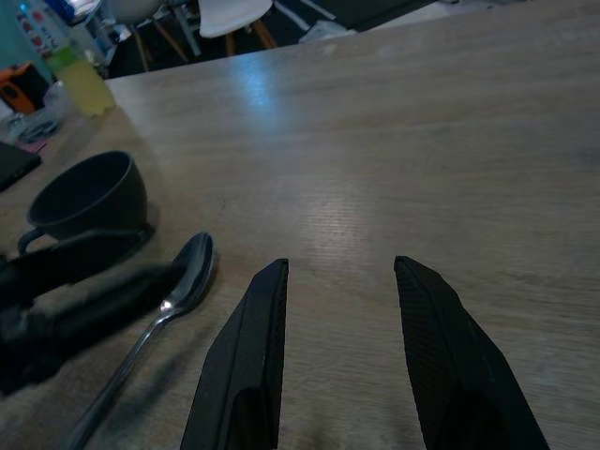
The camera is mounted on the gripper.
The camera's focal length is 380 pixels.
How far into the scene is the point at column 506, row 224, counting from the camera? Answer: approx. 24.3 cm
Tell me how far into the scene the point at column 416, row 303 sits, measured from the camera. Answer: approx. 9.1 cm
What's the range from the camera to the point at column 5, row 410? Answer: approx. 26.6 cm
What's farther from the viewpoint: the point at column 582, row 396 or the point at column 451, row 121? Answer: the point at column 451, row 121
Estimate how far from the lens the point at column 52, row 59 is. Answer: approx. 54.4 cm
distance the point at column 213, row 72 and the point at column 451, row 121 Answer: approx. 41.1 cm
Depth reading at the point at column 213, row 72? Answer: approx. 60.2 cm
